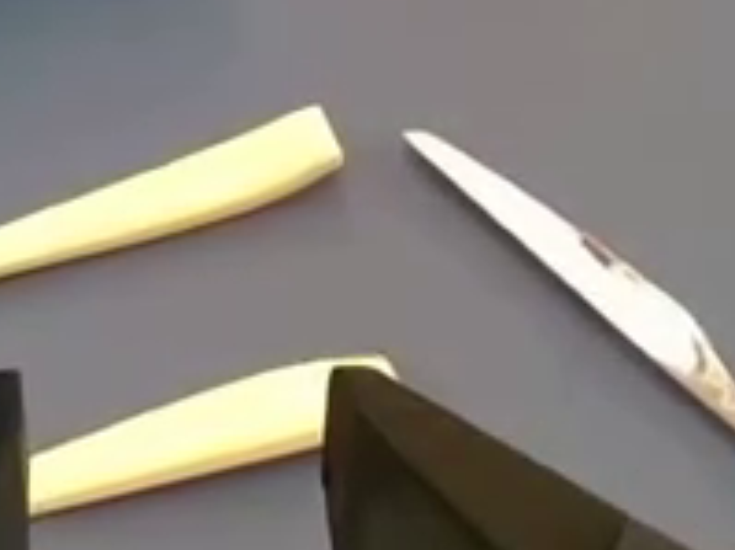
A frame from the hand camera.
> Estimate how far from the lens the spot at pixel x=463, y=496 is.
About 84mm from the camera.
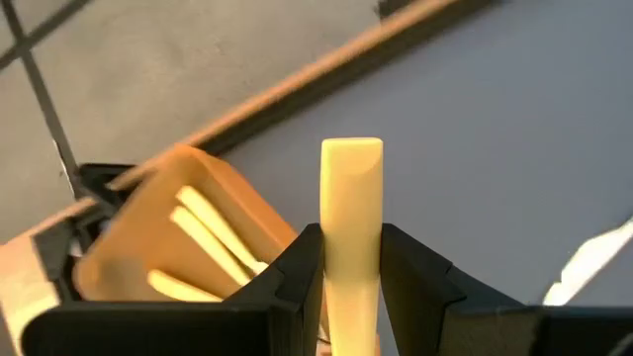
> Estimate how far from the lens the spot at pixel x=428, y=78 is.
About 299mm from the camera.
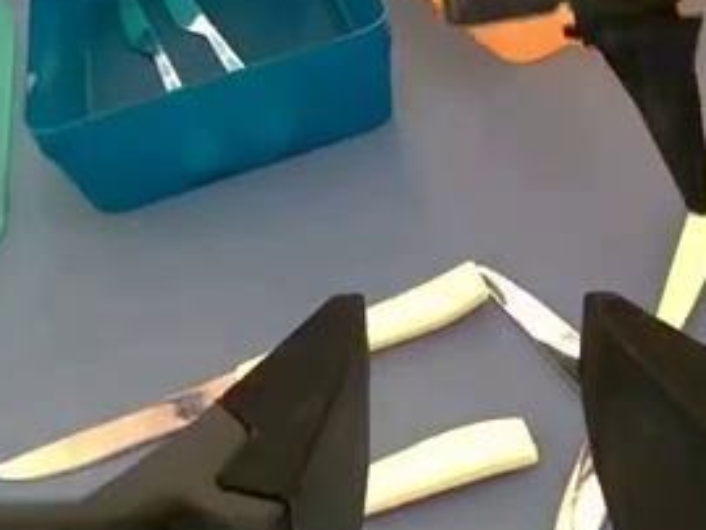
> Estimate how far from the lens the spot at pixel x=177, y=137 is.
About 420mm from the camera.
